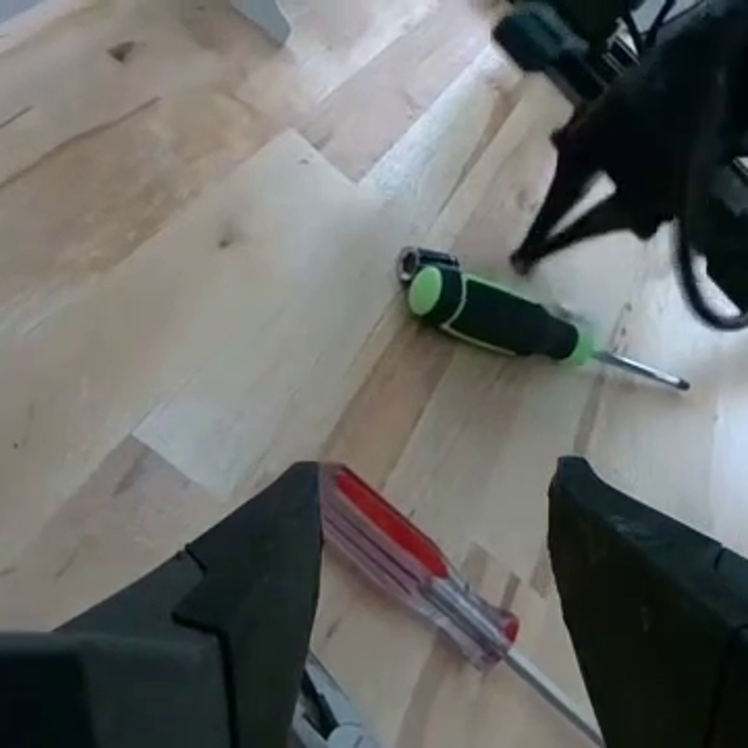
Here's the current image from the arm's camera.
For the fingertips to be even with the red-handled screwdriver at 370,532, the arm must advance 10.3 centimeters.
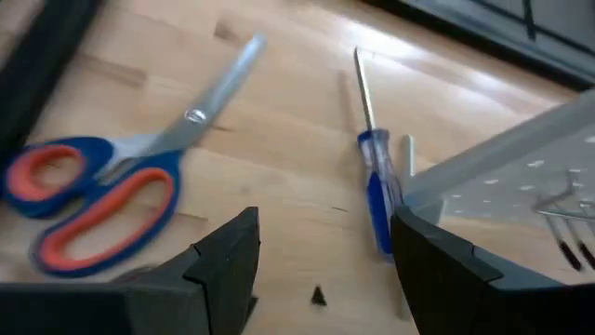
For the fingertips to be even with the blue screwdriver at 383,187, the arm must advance 10.5 centimeters.
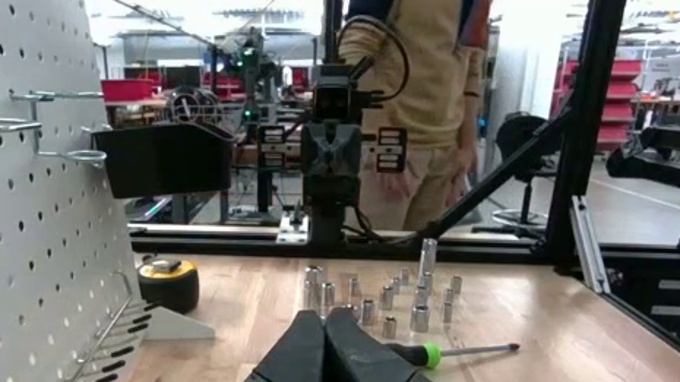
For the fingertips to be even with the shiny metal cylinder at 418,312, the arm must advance 37.7 centimeters.
